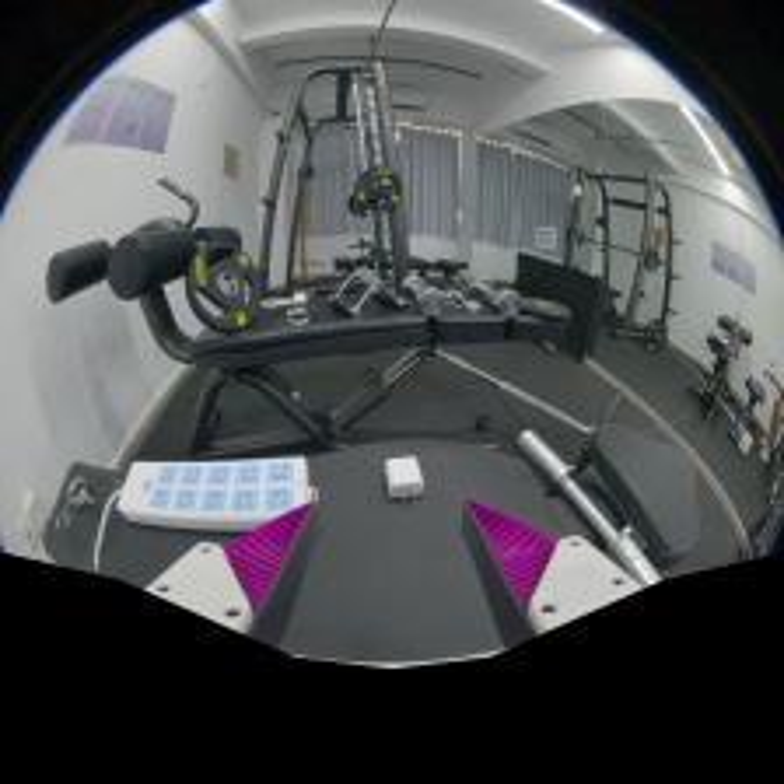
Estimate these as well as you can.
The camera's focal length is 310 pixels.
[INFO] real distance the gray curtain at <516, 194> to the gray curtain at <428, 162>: 60.1 in
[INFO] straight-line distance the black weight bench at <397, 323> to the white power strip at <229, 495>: 22.6 in
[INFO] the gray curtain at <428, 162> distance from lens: 137.9 in
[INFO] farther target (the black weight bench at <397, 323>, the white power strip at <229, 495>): the black weight bench
